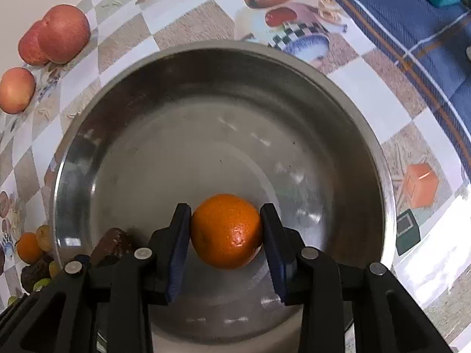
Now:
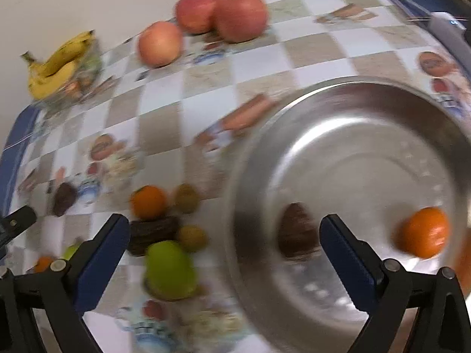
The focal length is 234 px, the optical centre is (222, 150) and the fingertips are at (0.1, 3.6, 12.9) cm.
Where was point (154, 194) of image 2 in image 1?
[28, 240]
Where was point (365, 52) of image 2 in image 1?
[175, 18]
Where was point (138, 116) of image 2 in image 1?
[14, 168]
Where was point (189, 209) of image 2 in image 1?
[50, 247]
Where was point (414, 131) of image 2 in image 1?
[233, 95]
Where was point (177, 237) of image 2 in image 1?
[49, 274]
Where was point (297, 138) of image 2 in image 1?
[102, 156]
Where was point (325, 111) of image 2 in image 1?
[123, 113]
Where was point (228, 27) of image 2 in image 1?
[52, 53]
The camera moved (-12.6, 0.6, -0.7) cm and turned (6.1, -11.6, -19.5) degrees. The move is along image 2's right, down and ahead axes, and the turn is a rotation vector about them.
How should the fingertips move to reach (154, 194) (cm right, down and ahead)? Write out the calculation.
In image 1: (28, 240)
Lens distortion: too large to triangulate
Depth ≈ 20.1 cm
Right of the camera ≈ -6.2 cm
Down from the camera ≈ 3.9 cm
From the fingertips = (right, down, depth) - fingertips = (-6.2, 3.9, 20.1) - (0.1, 3.6, 12.9) = (-6.3, 0.3, 7.2) cm
Is that point where the fingertips would close? no
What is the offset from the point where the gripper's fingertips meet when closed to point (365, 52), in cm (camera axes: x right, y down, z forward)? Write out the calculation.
In image 1: (175, 18)
Lens distortion: too large to triangulate
Depth ≈ 21.1 cm
Right of the camera ≈ 16.2 cm
Down from the camera ≈ -11.1 cm
From the fingertips = (right, down, depth) - fingertips = (16.2, -11.1, 21.1) - (0.1, 3.6, 12.9) = (16.1, -14.7, 8.2) cm
Is that point where the fingertips would close? no
